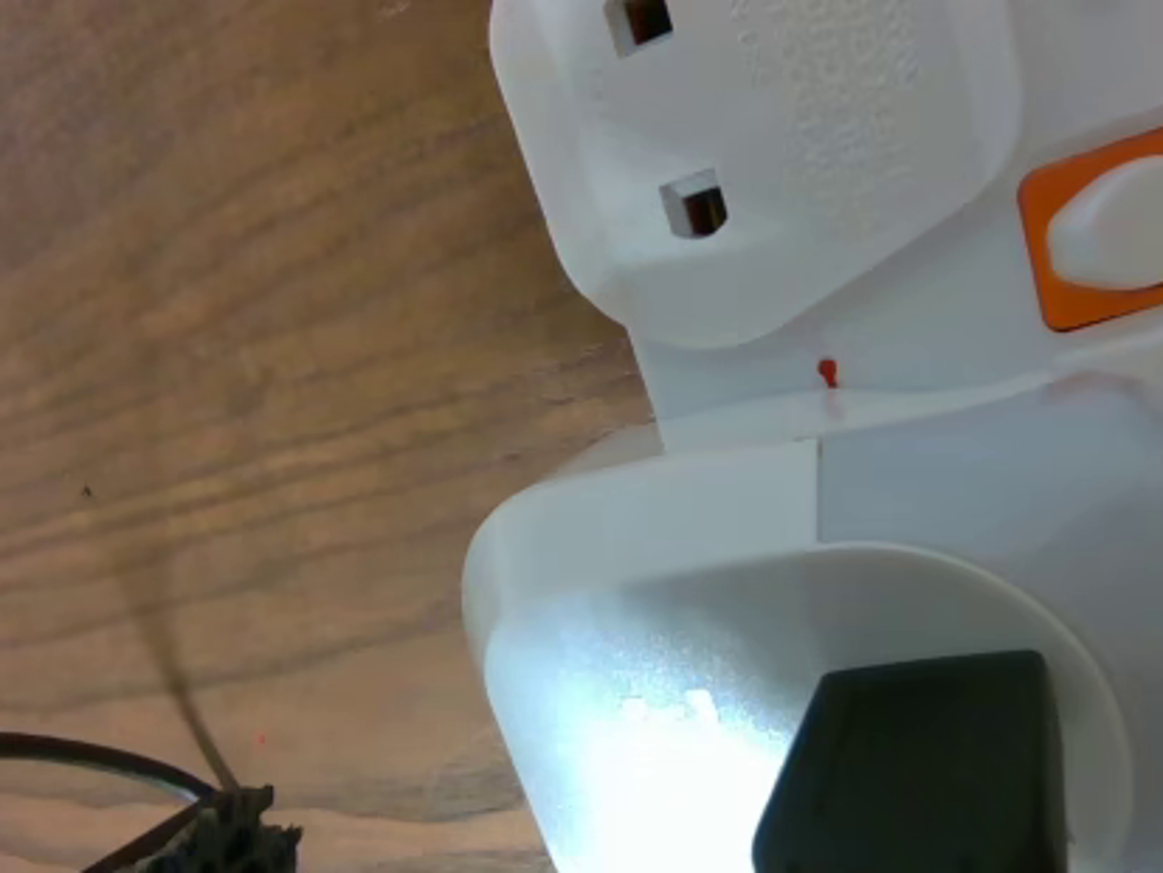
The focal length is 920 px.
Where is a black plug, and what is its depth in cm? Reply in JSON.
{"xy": [908, 834], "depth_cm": 4.7}
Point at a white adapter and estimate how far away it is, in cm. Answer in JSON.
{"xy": [913, 209], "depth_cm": 8.5}
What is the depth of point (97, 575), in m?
0.184
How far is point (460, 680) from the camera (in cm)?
16.2
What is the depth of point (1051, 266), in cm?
8.5
